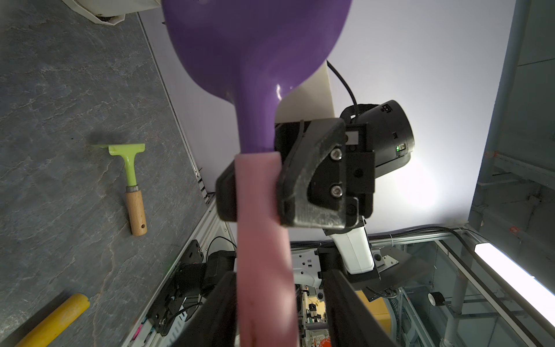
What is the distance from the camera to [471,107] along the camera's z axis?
0.576 m

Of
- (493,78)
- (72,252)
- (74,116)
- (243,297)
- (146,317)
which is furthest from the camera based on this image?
(493,78)

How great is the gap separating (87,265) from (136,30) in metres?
0.462

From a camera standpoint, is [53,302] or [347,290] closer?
[347,290]

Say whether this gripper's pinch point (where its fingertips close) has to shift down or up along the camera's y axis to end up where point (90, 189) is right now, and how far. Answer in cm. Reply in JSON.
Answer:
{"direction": "up", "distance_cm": 2.4}

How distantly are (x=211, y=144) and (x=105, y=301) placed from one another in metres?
0.432

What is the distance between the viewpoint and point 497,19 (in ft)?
1.629

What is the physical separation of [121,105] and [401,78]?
68.7 cm

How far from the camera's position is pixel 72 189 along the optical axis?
276mm

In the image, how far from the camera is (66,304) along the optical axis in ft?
0.781

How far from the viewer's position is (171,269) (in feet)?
1.448

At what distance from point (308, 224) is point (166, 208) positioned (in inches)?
18.68

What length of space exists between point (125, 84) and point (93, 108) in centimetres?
9.6

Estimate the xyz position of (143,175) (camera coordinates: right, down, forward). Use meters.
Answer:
(-0.281, 0.008, 0.402)

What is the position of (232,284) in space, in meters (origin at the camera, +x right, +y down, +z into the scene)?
(-0.021, 0.047, 0.086)

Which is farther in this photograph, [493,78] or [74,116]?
[493,78]

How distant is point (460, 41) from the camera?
0.516 m

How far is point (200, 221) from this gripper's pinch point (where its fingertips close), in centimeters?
55.3

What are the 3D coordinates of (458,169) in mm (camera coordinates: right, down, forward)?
(594, -4, 649)

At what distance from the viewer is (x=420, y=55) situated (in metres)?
0.531

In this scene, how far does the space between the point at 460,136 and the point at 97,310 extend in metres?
0.940

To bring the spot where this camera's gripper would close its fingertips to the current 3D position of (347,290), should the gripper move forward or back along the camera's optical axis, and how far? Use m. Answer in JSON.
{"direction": "back", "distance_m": 0.020}

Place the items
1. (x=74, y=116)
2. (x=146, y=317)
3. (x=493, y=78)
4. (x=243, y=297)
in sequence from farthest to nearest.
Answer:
1. (x=493, y=78)
2. (x=146, y=317)
3. (x=74, y=116)
4. (x=243, y=297)

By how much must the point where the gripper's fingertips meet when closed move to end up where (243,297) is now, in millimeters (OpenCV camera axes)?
(-11, -13, -34)

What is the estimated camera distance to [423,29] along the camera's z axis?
20.07 inches

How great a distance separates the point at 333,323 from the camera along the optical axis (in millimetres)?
73

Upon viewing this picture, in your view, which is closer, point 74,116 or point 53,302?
point 53,302
